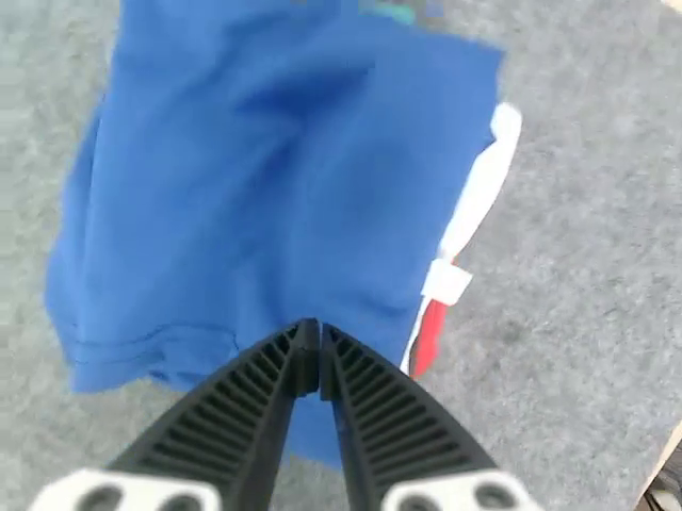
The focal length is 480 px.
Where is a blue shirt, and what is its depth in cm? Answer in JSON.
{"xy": [277, 181], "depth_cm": 19.0}
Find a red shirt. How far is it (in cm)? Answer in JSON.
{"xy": [425, 335], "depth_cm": 21.9}
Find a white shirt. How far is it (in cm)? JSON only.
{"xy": [484, 181], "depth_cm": 18.4}
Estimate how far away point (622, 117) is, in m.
0.253
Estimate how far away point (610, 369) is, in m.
0.253
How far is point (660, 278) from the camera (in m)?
0.251
